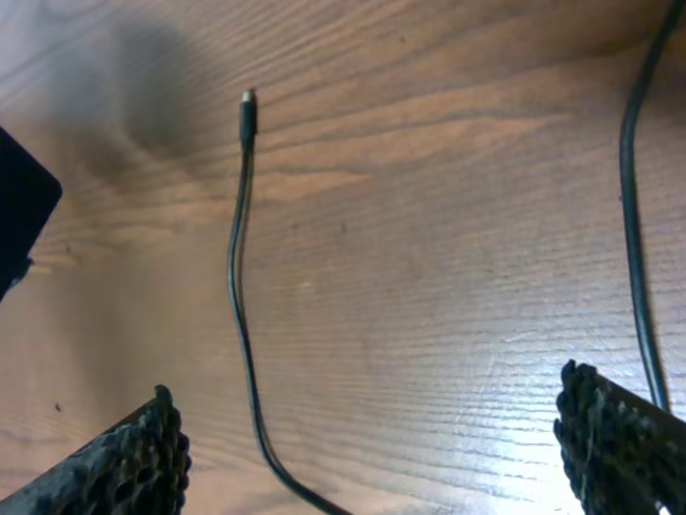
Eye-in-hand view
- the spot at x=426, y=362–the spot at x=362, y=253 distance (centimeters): 6.8
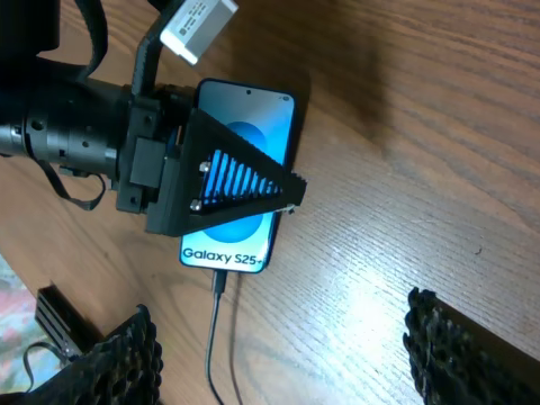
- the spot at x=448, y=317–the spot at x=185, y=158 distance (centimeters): 13.4
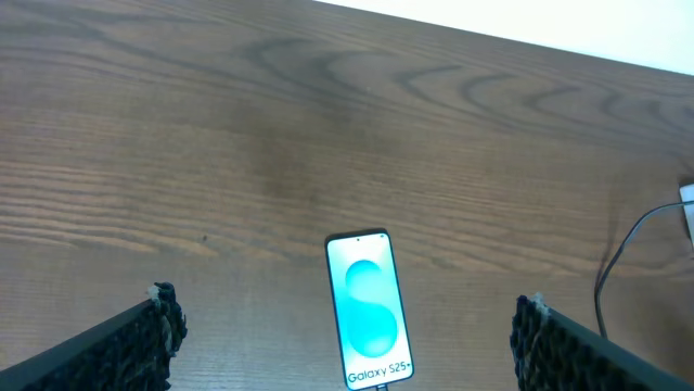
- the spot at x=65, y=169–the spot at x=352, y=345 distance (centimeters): 35.2
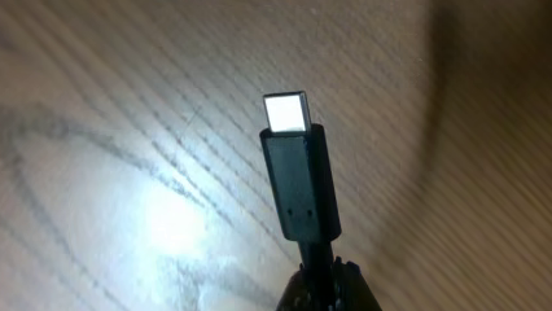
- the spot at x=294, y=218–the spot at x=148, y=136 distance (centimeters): 12.6
